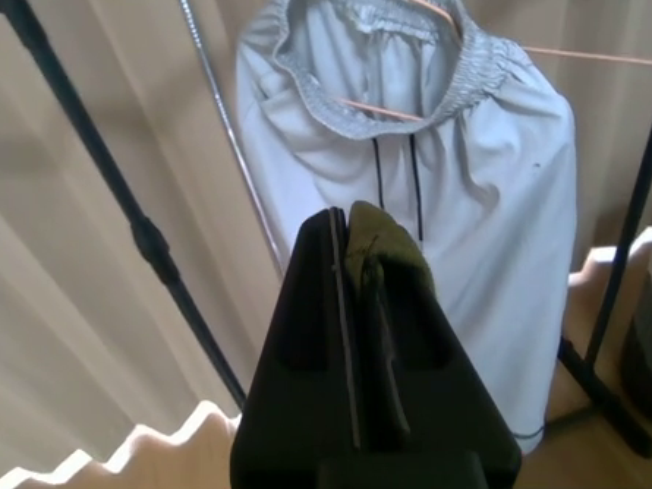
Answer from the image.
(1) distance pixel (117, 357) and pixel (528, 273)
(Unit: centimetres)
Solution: 94.3 centimetres
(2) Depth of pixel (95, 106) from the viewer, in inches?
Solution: 28.5 inches
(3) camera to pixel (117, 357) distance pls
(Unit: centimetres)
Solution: 110.7 centimetres
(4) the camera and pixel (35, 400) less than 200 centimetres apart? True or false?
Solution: True
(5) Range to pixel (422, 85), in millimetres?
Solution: 487 millimetres
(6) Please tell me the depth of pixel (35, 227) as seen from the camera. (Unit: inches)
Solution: 33.0 inches
